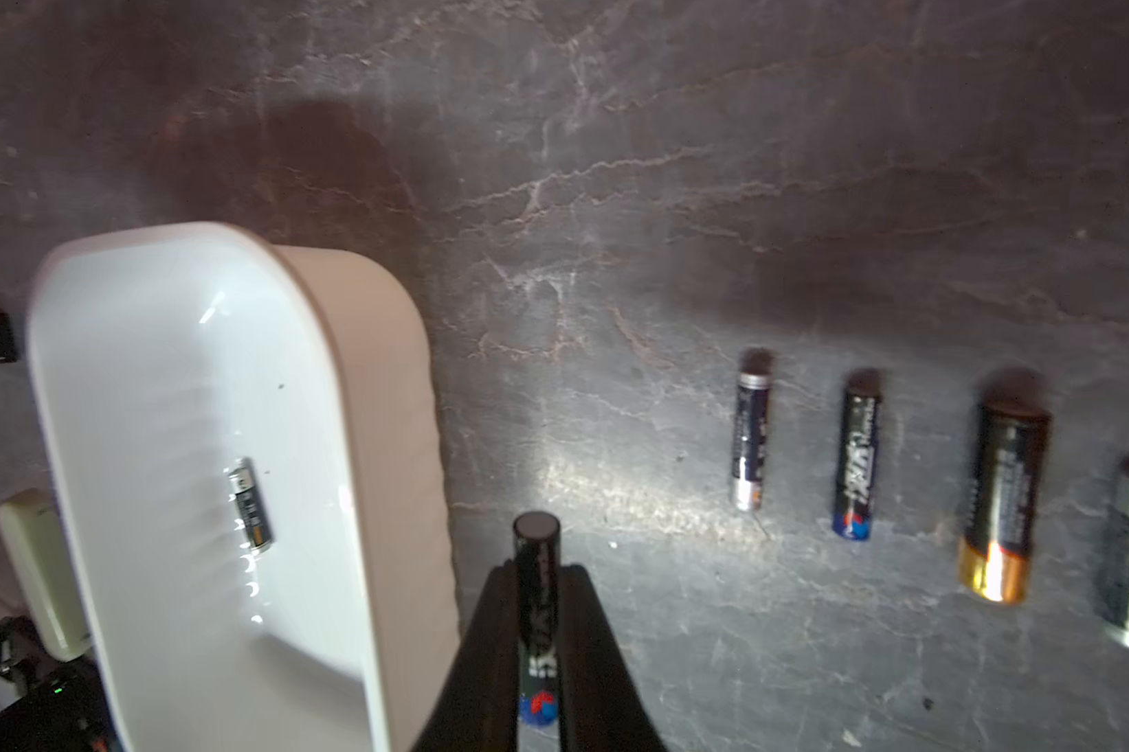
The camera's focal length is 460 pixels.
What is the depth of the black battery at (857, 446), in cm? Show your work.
Real size: about 4.3 cm
Edges: (850, 539), (862, 383)
Size in pixels = sqrt((862 - 850)^2 + (539 - 383)^2) = 156 px
Distance = focal length * real size / size in pixels = 460 * 4.3 / 156 = 12.7 cm
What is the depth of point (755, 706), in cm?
16.8
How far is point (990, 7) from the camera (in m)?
0.115
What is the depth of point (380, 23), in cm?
17.8
